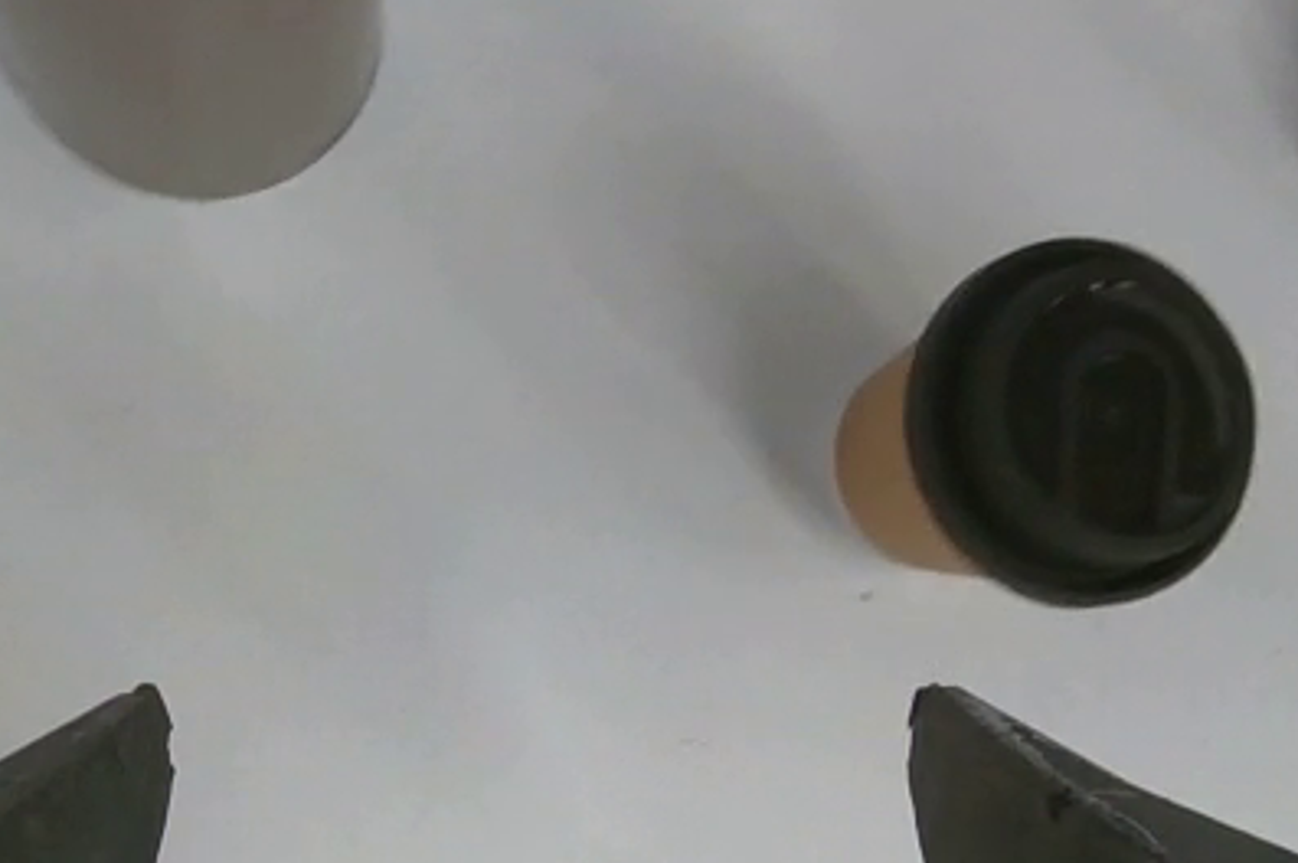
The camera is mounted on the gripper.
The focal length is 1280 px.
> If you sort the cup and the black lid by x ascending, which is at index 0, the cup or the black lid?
the cup
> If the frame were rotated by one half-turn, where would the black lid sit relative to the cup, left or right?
left
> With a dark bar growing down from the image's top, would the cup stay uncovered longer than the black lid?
no
